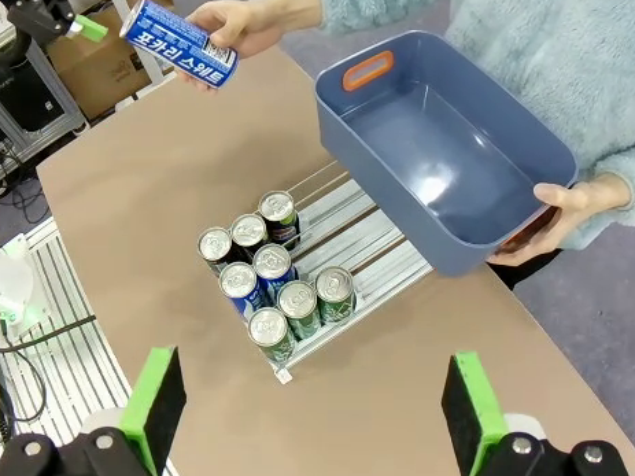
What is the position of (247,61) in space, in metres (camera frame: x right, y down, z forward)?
(-0.152, -0.387, 1.024)

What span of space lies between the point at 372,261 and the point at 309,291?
187 mm

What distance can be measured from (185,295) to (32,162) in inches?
66.68

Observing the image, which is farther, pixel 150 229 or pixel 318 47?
pixel 318 47

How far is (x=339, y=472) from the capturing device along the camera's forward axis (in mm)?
671

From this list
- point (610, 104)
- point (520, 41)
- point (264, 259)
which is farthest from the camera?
point (264, 259)

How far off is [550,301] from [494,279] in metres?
1.051

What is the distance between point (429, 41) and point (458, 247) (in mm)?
291

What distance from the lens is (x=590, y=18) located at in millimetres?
458

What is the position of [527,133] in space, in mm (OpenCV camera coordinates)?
(258, -126, 558)

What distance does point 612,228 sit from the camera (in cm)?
174.6

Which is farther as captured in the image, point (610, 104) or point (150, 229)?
point (150, 229)

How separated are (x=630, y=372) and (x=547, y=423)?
116.8 cm

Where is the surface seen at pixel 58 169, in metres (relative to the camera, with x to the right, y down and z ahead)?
(-0.550, -0.143, 0.941)

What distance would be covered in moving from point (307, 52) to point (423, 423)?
1911mm

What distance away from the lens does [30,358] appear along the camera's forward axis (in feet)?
2.988

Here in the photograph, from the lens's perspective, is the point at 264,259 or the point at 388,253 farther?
the point at 388,253

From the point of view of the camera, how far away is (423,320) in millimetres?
759

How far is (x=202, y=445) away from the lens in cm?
70.0

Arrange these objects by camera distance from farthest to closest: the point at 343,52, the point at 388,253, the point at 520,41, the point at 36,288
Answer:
the point at 343,52 → the point at 36,288 → the point at 388,253 → the point at 520,41

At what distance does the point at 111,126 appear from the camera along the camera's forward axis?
976 mm

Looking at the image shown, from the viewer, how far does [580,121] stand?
549 millimetres

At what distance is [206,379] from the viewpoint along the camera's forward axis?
0.744m
